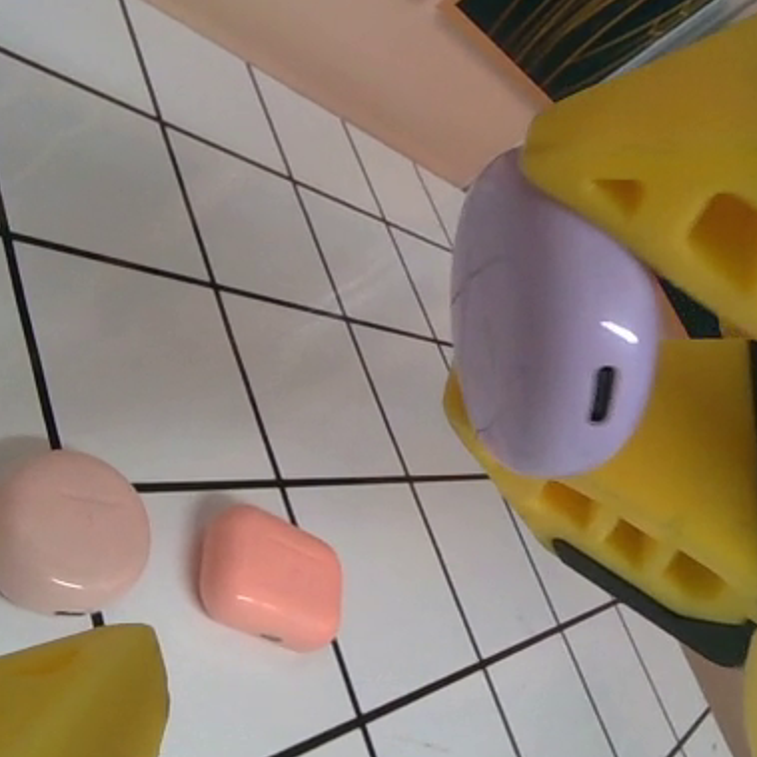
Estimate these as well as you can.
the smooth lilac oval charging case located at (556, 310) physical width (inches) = 1
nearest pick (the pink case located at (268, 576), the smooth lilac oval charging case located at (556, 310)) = smooth lilac oval charging case
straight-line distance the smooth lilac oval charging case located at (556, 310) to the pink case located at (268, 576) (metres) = 0.20
